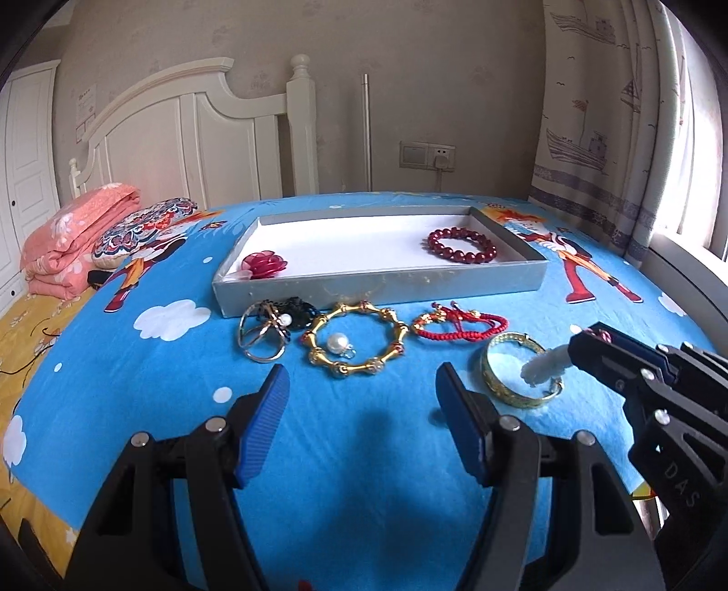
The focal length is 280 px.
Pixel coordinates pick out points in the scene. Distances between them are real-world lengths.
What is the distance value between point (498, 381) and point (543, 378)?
27 millimetres

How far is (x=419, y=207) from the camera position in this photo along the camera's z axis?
13.92 inches

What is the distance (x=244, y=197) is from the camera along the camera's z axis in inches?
34.44

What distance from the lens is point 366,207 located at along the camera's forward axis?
1.137 feet

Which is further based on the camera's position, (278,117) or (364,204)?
(278,117)

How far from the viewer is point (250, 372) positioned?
16.5 cm

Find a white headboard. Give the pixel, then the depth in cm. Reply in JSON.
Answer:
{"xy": [191, 132], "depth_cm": 74.5}

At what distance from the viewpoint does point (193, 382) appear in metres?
0.155

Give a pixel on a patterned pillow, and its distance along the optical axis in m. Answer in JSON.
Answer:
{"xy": [140, 227], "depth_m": 0.545}

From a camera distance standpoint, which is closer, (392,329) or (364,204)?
(392,329)

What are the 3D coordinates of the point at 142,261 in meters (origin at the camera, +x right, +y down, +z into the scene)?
(-0.326, -0.056, 0.318)

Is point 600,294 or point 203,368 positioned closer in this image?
point 203,368

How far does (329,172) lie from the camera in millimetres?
852

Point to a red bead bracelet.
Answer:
[462, 245]

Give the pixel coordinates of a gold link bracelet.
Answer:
(357, 339)

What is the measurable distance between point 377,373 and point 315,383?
0.038 meters

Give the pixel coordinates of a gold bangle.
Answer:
(519, 377)

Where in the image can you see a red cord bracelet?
(460, 325)

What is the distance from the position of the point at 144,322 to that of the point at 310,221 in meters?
0.229

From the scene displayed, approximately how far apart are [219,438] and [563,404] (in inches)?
7.09

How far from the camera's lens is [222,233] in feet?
1.254

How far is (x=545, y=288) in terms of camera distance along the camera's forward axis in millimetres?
244

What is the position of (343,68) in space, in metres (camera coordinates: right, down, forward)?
(-0.061, -0.723, 0.656)
